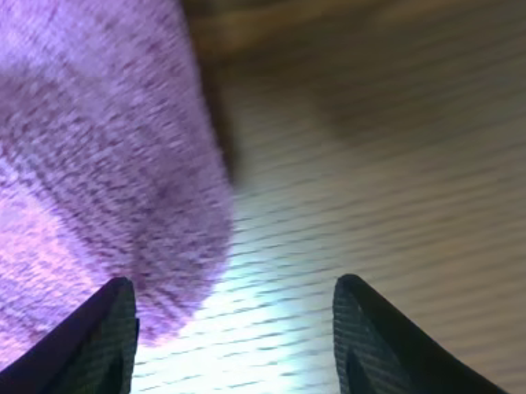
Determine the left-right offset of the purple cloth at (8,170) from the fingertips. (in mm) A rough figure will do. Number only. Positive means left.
57

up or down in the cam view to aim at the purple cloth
up

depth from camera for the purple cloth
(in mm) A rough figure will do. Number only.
115

